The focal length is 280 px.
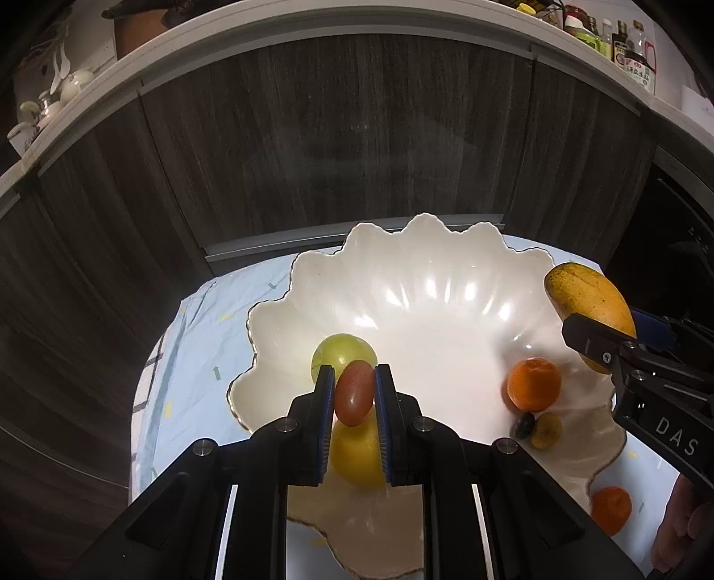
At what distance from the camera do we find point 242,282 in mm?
302

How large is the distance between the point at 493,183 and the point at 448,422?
408 millimetres

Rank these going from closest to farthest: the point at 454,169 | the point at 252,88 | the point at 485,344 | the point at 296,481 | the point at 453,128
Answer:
the point at 296,481 → the point at 485,344 → the point at 252,88 → the point at 453,128 → the point at 454,169

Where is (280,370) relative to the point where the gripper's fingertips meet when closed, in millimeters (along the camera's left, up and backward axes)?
(52, -13, -57)

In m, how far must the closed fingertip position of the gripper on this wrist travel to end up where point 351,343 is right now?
0.06

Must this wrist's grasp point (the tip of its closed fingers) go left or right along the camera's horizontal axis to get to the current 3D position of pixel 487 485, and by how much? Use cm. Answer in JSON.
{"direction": "right", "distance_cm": 3.7}

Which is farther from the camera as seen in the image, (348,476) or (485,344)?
(485,344)

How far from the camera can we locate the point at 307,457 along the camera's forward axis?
66 mm

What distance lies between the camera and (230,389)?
148 mm

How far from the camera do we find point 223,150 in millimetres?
324

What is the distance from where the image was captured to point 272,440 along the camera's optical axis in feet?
0.21

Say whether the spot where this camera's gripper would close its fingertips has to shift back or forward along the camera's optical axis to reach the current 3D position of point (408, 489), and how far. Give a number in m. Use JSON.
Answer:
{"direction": "forward", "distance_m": 0.024}

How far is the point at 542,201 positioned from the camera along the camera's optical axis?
0.43 metres

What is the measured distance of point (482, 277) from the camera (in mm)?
242

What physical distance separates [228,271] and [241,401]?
405 mm

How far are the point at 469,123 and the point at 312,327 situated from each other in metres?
0.37

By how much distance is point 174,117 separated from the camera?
262 mm

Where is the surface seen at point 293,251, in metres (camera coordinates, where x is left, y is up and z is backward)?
(0.104, 0.089, -0.460)

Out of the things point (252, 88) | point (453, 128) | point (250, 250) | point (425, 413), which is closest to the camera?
point (425, 413)

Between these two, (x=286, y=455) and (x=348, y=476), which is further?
(x=348, y=476)

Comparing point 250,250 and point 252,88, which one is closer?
point 252,88

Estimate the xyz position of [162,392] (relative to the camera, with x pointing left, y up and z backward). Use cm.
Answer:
(18.6, -8.7, -20.9)

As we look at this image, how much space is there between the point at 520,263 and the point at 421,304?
10.5 cm

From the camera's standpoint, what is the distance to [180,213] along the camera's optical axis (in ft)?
1.28

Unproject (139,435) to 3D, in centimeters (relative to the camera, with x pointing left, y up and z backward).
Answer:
(20.7, -12.8, -18.0)

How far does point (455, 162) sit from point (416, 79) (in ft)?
0.49

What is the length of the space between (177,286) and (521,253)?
2.030ft
